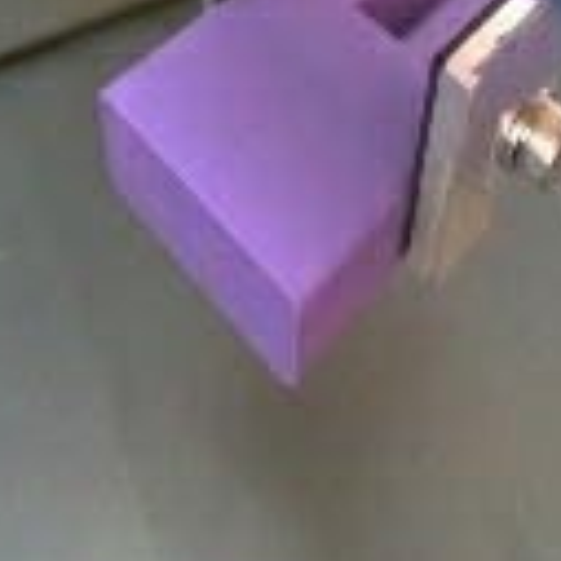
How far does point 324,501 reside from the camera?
0.773ft

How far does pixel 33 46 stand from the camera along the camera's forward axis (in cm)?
30.6

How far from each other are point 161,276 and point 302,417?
0.069 metres

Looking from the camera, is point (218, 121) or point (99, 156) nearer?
point (218, 121)

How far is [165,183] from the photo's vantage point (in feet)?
0.436

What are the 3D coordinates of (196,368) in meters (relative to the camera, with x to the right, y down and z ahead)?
(-0.030, 0.024, 0.253)

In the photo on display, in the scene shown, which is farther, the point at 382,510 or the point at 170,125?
the point at 382,510

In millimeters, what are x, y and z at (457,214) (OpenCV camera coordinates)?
(32, -9, 126)

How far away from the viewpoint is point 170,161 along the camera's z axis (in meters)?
0.129

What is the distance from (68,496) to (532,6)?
0.609 ft

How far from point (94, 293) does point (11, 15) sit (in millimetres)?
107

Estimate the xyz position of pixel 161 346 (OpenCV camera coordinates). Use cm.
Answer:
(-4.4, 1.8, 25.6)

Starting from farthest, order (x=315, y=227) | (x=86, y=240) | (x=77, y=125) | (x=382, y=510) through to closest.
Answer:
1. (x=77, y=125)
2. (x=86, y=240)
3. (x=382, y=510)
4. (x=315, y=227)

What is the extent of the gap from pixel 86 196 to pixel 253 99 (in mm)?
161

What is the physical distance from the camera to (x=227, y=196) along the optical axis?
12.5 cm

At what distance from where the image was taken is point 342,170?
0.130 meters

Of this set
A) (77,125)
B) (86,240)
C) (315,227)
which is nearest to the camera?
(315,227)

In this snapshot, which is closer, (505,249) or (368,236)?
(368,236)

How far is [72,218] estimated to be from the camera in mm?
276

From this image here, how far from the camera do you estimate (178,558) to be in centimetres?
22.5

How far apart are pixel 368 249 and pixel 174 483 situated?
132 millimetres

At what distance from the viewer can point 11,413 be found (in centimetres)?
24.2

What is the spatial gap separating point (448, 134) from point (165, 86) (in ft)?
0.188
